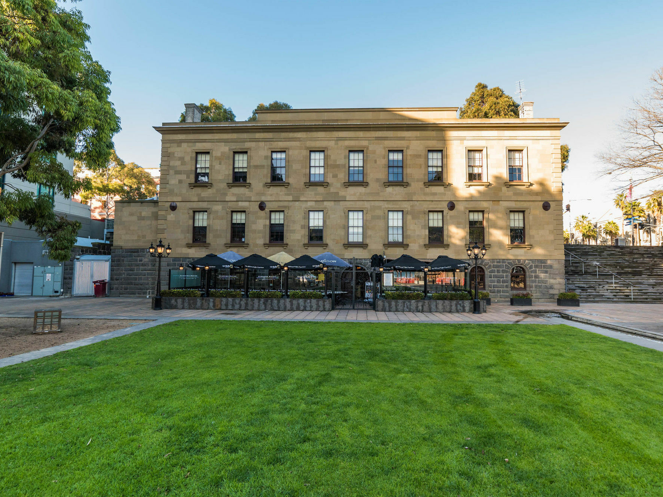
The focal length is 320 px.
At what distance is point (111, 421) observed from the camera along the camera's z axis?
4.69m

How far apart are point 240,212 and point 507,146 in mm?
20875

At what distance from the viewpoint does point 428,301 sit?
17747 millimetres

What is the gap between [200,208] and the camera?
25.2m

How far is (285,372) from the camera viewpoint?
686 cm

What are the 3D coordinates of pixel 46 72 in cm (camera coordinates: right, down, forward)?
(-921, -573, 1079)

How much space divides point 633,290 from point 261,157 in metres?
29.6

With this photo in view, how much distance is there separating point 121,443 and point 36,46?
1174 cm

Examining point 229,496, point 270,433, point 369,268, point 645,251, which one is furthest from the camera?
point 645,251

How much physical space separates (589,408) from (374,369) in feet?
12.5

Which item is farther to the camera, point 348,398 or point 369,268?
point 369,268

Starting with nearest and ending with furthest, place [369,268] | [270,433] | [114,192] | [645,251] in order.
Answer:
[270,433], [369,268], [645,251], [114,192]

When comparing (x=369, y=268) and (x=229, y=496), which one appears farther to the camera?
(x=369, y=268)

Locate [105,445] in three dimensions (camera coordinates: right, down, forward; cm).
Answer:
(-278, 243, 409)

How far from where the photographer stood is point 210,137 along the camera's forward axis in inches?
1008

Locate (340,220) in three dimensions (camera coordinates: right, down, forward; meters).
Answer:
(0.72, -2.13, 24.08)

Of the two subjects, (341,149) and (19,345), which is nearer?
(19,345)

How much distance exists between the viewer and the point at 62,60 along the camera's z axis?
34.0 feet

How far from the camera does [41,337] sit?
11111 mm

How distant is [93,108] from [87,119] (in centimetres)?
49

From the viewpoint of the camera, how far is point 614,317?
15.0 metres

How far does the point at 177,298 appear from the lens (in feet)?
61.1

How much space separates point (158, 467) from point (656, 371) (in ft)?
31.6
